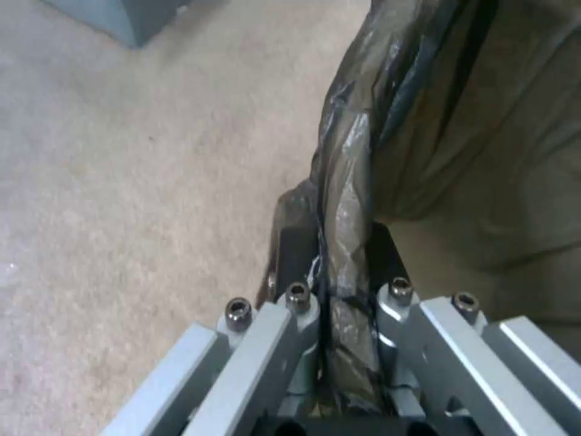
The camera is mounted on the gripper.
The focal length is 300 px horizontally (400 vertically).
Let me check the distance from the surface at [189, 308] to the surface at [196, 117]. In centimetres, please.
Estimated: 23.1 cm.
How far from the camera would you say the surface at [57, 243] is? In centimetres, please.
Looks like 35.9 cm.
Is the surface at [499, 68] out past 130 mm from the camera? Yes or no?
Yes.
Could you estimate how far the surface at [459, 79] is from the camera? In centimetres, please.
The surface at [459, 79] sits about 19.7 cm away.
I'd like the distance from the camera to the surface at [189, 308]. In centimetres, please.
Close to 33.7 cm.
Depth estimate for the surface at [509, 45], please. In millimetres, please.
188 mm, roughly.
